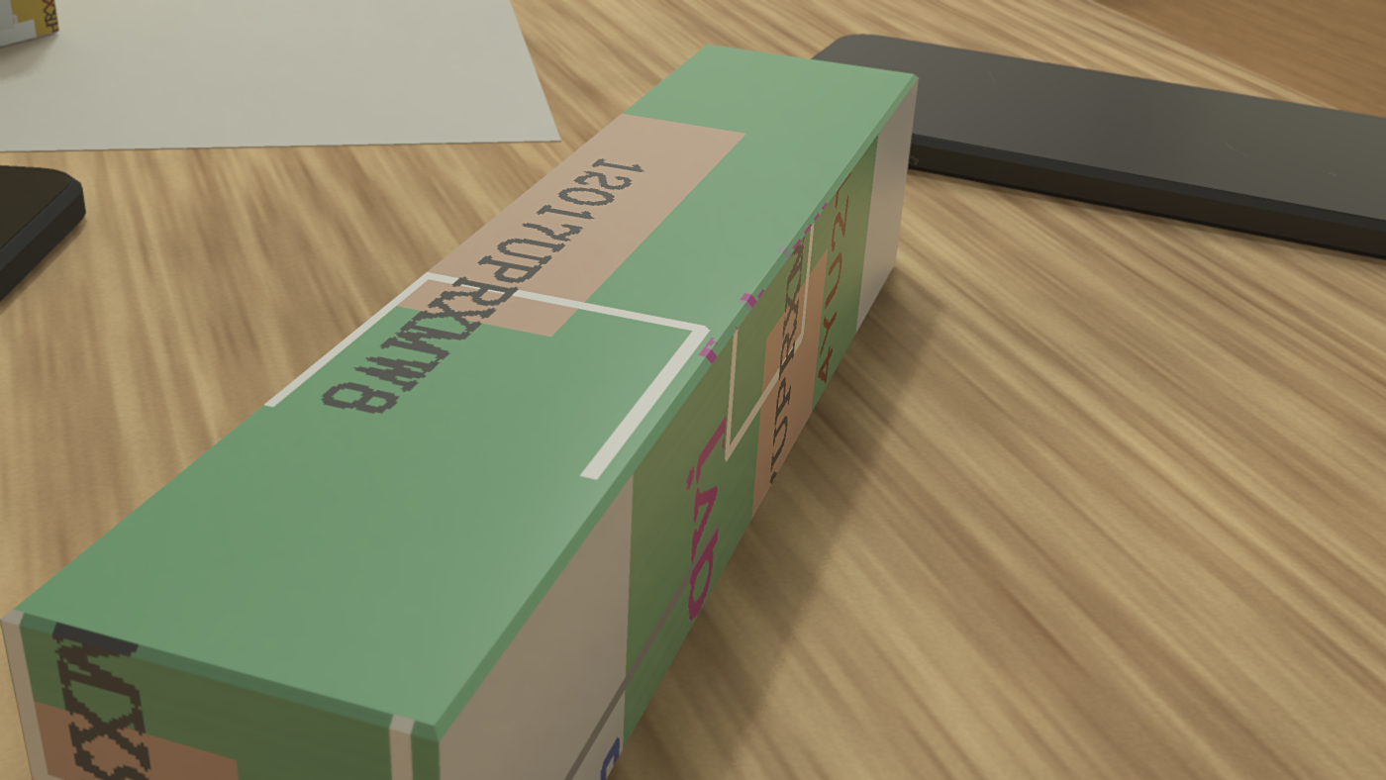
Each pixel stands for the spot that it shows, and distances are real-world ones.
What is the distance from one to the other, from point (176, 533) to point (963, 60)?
29.6cm

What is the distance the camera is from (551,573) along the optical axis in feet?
0.462

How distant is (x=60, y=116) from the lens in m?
0.350

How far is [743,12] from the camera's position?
0.459 metres

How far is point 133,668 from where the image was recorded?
12.9cm

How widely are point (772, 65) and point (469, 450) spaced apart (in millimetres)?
145

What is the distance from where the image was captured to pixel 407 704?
124 mm

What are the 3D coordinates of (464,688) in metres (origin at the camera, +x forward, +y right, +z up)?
(0.126, -0.019, -0.024)

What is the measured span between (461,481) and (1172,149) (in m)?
0.239

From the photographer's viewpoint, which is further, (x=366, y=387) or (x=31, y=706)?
(x=366, y=387)

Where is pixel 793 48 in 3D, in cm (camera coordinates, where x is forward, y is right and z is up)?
(42.9, 2.8, 9.5)

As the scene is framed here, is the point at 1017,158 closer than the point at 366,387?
No

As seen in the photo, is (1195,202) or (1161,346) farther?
(1195,202)

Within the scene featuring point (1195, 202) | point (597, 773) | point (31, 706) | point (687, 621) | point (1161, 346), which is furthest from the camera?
point (1195, 202)

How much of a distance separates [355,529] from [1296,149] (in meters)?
0.272

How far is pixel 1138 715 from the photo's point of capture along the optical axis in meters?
0.186

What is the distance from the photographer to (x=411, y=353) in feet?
0.579

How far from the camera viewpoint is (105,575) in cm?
13.7

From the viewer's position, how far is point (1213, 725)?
0.186 metres

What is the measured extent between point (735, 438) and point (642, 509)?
0.037 m

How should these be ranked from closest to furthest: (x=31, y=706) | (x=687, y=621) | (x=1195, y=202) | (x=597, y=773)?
1. (x=31, y=706)
2. (x=597, y=773)
3. (x=687, y=621)
4. (x=1195, y=202)

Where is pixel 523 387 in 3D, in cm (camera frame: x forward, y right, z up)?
(17.1, -1.9, 0.0)

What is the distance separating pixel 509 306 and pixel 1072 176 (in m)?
0.181
